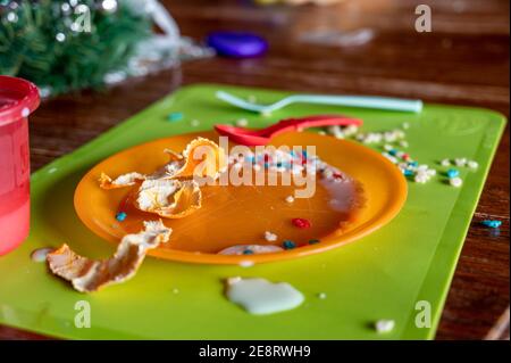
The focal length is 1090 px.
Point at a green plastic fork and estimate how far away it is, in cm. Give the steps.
Position in the image: (327, 100)
Opposite edges: (216, 93), (420, 102)
Apparent span = √((420 - 216)² + (102 - 93)²) = 204 px
True span ≈ 14.7 cm
Depth = focal length · true span / apparent span = 1090 · 14.7 / 204 = 78.5 cm
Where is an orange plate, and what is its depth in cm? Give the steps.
Position in the image: (248, 203)
Opposite edges: (75, 207), (404, 198)
Apparent span = √((404 - 75)² + (207 - 198)²) = 329 px
True span ≈ 18.6 cm
Depth = focal length · true span / apparent span = 1090 · 18.6 / 329 = 61.6 cm
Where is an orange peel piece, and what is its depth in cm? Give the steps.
Position in the image: (178, 165)
Opposite edges: (100, 186), (224, 154)
Apparent span = √((224 - 100)² + (186 - 154)²) = 128 px
True span ≈ 7.5 cm
Depth = focal length · true span / apparent span = 1090 · 7.5 / 128 = 63.9 cm
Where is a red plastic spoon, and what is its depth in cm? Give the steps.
Position in the image: (283, 128)
Opposite edges: (220, 134), (360, 120)
Apparent span = √((360 - 220)² + (134 - 120)²) = 141 px
True span ≈ 9.2 cm
Depth = focal length · true span / apparent span = 1090 · 9.2 / 141 = 71.1 cm
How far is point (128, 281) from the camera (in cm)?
55.4
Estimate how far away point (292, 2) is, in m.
1.187
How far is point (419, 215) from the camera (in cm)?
61.4
